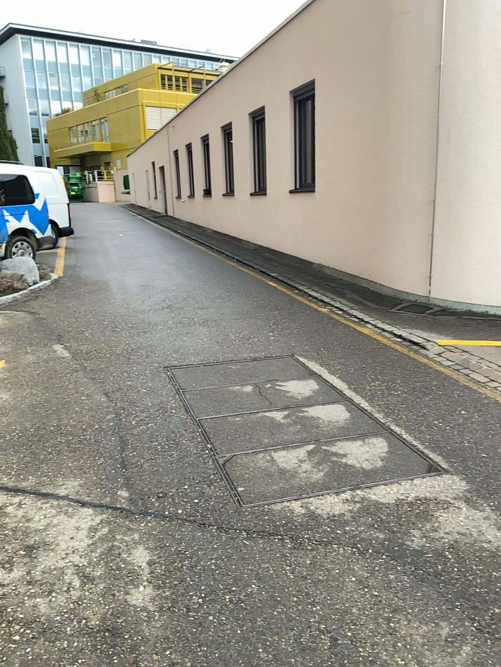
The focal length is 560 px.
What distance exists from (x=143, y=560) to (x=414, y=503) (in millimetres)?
1345

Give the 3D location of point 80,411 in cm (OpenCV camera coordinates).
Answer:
(-116, 59, 383)

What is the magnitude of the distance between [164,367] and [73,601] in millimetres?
2773

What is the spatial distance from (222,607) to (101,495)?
1.01m

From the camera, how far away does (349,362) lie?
491 centimetres

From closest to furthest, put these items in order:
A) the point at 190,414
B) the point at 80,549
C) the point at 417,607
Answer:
the point at 417,607 < the point at 80,549 < the point at 190,414

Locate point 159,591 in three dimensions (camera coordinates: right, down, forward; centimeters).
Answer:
(-35, 102, 213)

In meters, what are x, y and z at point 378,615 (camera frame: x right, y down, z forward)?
(0.47, 1.06, 2.03)

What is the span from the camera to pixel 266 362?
4898mm

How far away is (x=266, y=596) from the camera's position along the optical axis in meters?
2.11

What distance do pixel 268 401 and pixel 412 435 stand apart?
3.45ft

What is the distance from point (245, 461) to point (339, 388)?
1.36 meters

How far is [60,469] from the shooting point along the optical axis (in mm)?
3062

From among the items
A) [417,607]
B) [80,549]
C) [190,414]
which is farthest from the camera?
[190,414]

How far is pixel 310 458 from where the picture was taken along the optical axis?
10.6ft

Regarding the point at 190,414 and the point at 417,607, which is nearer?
the point at 417,607

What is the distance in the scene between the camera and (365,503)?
9.07 ft

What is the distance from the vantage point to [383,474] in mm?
3043

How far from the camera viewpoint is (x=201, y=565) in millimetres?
2285

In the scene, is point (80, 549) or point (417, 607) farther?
point (80, 549)

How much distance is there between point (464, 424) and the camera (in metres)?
3.66

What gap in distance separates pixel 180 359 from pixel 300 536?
269 cm
